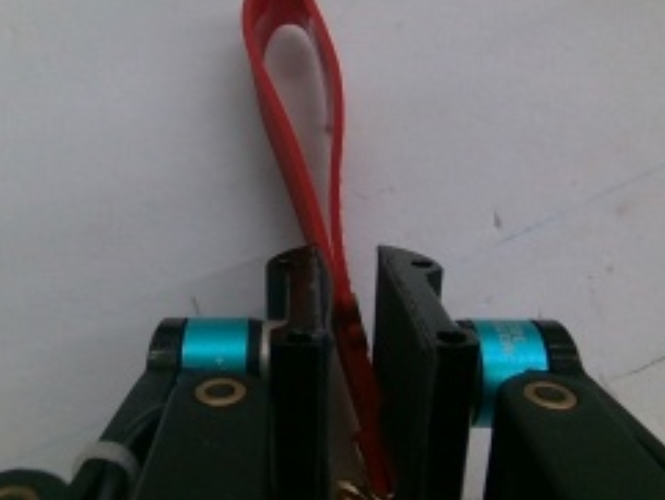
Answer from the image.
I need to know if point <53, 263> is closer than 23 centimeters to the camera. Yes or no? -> Yes.
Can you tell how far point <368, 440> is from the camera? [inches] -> 3.6 inches.
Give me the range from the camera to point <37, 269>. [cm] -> 11.1 centimeters.
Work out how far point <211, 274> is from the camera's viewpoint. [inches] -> 4.6 inches.
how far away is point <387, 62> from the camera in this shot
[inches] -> 5.5 inches.
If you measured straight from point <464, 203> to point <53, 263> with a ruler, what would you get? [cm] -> 8.4 centimeters.
